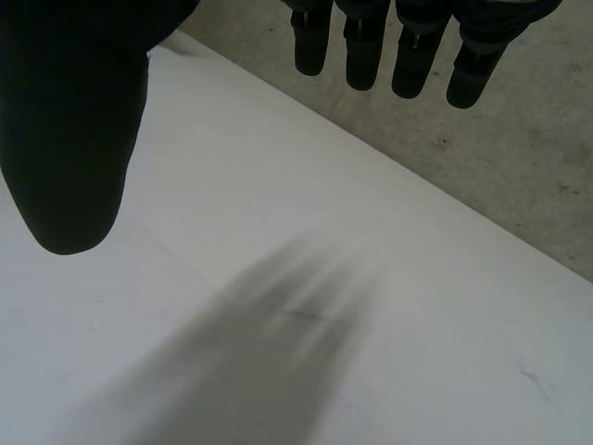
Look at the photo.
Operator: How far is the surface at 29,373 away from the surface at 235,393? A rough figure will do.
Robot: 10 cm
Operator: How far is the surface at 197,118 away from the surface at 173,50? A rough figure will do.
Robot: 32 cm
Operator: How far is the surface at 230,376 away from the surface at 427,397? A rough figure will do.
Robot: 14 cm
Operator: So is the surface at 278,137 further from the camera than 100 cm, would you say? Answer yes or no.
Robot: No
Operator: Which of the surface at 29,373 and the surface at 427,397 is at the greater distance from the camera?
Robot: The surface at 427,397
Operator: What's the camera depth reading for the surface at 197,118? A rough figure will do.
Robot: 48 cm
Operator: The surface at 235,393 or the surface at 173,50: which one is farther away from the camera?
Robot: The surface at 173,50
